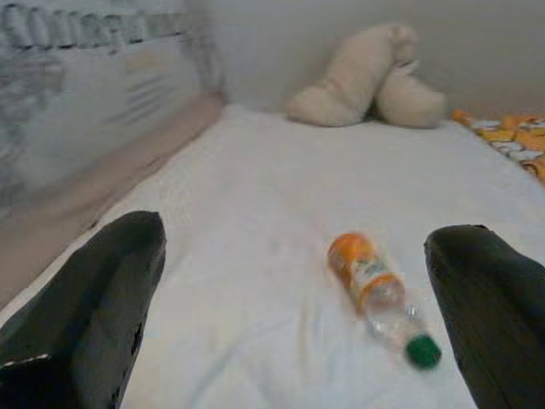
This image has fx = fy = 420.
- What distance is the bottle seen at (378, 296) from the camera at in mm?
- I'd estimate 454 mm.
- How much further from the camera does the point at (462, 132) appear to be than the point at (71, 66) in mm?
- About 533 mm further away.
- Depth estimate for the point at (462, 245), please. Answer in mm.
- The depth is 91 mm.
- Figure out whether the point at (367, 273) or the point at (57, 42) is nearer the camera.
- The point at (367, 273).
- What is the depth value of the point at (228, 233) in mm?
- The point at (228, 233) sits about 606 mm away.
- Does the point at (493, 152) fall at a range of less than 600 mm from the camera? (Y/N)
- N
